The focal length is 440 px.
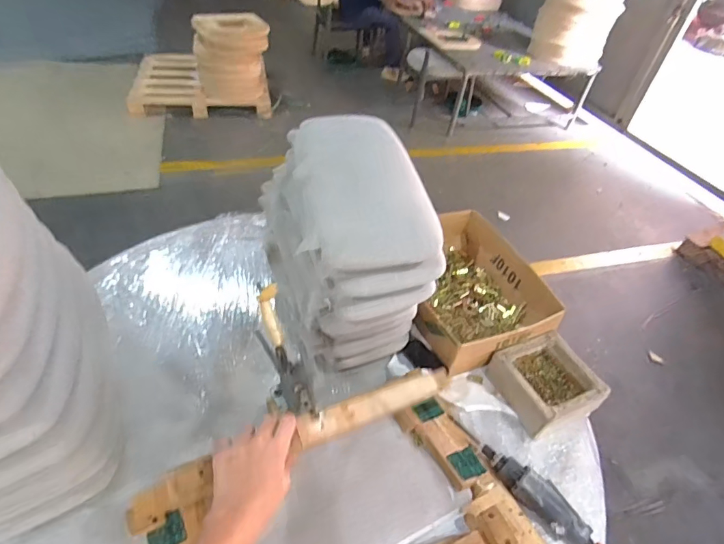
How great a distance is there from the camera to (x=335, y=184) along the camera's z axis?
2.580 feet

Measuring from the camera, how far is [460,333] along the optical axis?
3.325 feet

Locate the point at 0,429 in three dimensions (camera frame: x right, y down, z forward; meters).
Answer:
(-0.398, 0.173, 0.485)

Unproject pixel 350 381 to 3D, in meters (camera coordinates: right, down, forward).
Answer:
(-0.024, 0.222, 0.900)

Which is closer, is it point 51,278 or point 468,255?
point 51,278

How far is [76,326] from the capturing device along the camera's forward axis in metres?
0.648

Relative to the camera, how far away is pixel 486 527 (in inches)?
26.27

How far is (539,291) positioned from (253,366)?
667 millimetres

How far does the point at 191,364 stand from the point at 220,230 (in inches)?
17.02

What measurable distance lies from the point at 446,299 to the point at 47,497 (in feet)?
2.741

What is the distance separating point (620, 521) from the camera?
144.1cm

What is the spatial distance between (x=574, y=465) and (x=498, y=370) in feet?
0.686

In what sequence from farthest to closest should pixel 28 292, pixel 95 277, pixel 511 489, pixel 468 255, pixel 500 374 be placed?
pixel 468 255
pixel 95 277
pixel 500 374
pixel 511 489
pixel 28 292

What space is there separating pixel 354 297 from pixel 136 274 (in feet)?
2.054

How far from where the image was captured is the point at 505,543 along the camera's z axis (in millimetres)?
652

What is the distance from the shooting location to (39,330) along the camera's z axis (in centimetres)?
55.2

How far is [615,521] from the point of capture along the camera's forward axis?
4.816 feet

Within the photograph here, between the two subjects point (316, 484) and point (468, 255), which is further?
point (468, 255)

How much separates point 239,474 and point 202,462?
7.7cm

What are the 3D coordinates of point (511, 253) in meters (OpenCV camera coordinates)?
(0.372, -0.045, 1.100)

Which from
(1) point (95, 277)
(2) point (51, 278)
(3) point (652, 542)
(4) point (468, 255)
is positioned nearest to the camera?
(2) point (51, 278)

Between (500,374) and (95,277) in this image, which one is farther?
(95,277)

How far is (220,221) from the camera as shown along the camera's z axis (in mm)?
1241
